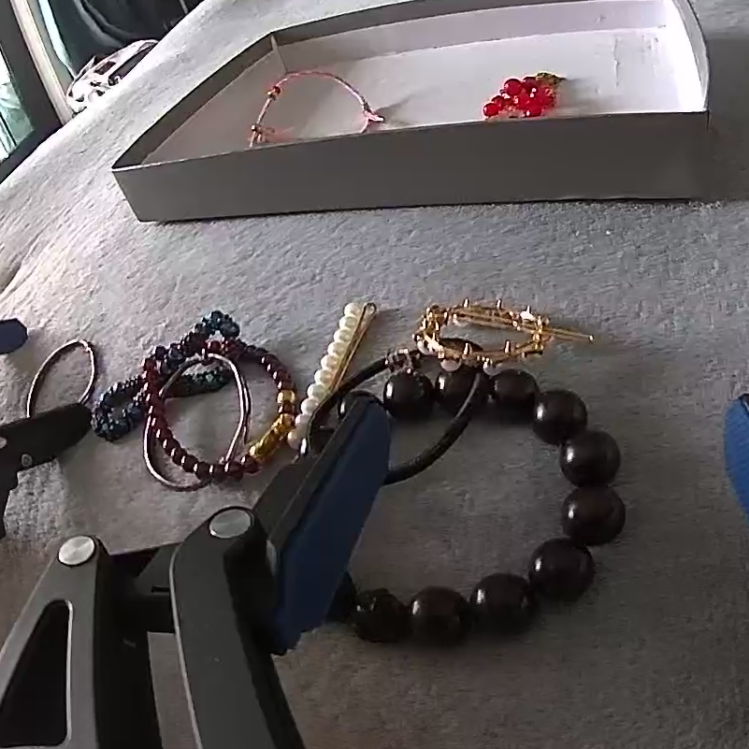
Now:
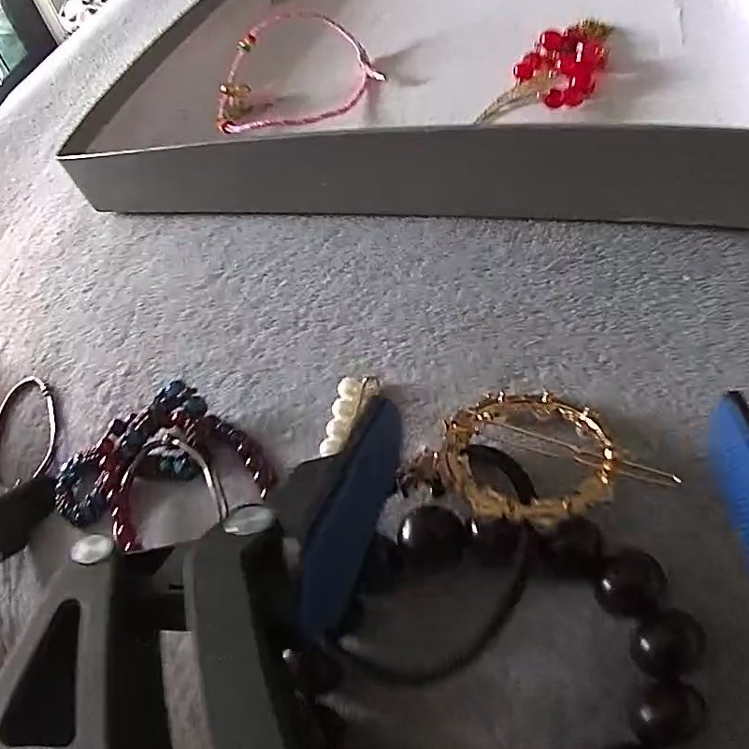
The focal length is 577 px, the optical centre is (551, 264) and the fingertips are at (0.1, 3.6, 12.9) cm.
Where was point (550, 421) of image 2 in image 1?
[503, 322]
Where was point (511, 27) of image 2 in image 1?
[484, 82]
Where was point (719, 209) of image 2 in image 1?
[631, 183]
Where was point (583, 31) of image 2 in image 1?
[538, 79]
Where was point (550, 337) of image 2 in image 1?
[504, 270]
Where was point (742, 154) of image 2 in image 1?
[643, 136]
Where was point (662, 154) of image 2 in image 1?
[582, 140]
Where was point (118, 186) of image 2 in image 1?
[164, 193]
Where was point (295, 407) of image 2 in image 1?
[309, 330]
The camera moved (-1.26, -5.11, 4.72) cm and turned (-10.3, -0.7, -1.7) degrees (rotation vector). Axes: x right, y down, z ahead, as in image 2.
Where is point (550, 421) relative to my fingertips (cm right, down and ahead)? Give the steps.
In image 1: (503, 322)
Lens distortion: small
With the camera's turn undone = (503, 322) rotated by (10.3, 0.7, 1.7) degrees = (510, 217)
Shift in y = 217 - 421 = -204 px
Pixels from centre = 217 - 264 = -47 px
Depth = (focal length * move down - pixels from centre * move ahead) / shift = (577 * (-5.11) - (-47) * 4.72) / (-204) = (-2948.47 - (-221.84)) / (-204) = -2726.63 / (-204) = 13.4 cm
Right of the camera ~ 0.0 cm
Down from the camera ~ 3.8 cm
From the fingertips = (right, down, depth) - fingertips = (0.0, 3.8, 13.4) - (0.1, 3.6, 12.9) = (-0.1, 0.2, 0.5) cm
If I closed now, would that point be between the fingertips? yes
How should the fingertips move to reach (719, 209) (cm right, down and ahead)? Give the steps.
In image 1: (631, 183)
Lens distortion: small
With the camera's turn undone = (631, 183) rotated by (10.3, 0.7, 1.7) degrees = (646, 76)
Shift in y = 76 - 209 = -133 px
Pixels from centre = 76 - 264 = -188 px
Depth = (focal length * move down - pixels from centre * move ahead) / shift = (577 * (-5.11) - (-188) * 4.72) / (-133) = (-2948.47 - (-887.36)) / (-133) = -2061.11 / (-133) = 15.5 cm
Right of the camera ~ 4.7 cm
Down from the camera ~ -1.5 cm
From the fingertips = (right, down, depth) - fingertips = (4.7, -1.5, 15.5) - (0.1, 3.6, 12.9) = (4.6, -5.1, 2.6) cm
If I closed now, would that point be between the fingertips? no
